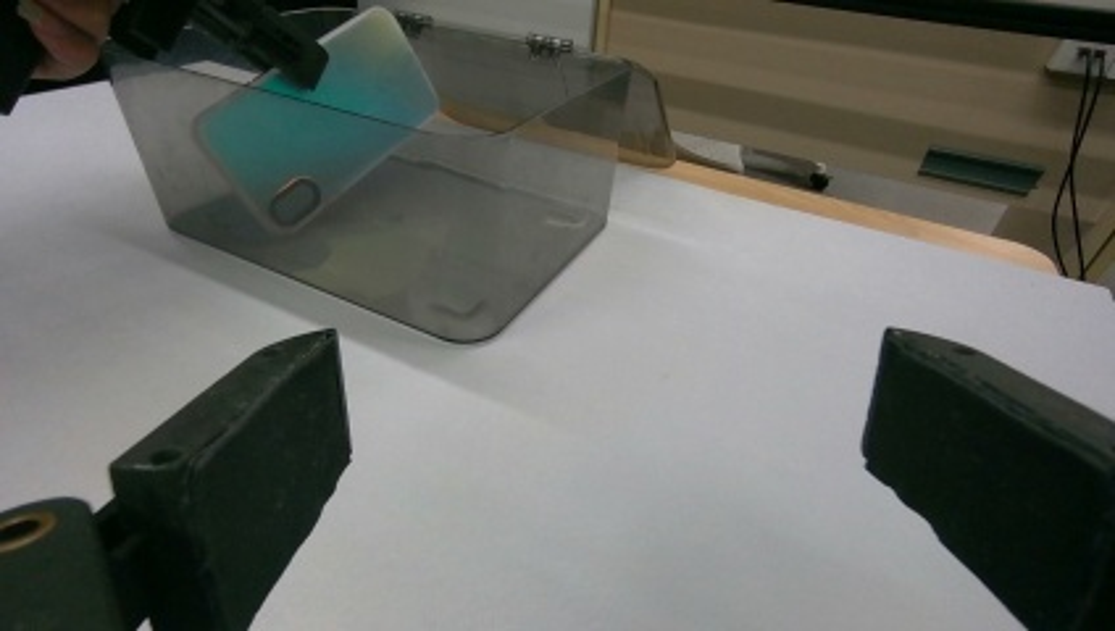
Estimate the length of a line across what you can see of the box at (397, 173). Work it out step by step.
True size ≈ 25.5 cm
Endpoints: (131, 130), (608, 207)
Size in pixels = √((608 - 131)² + (207 - 130)²) = 483 px
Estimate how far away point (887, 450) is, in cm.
9.2
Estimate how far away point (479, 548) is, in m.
0.182
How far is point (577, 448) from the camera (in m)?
0.218
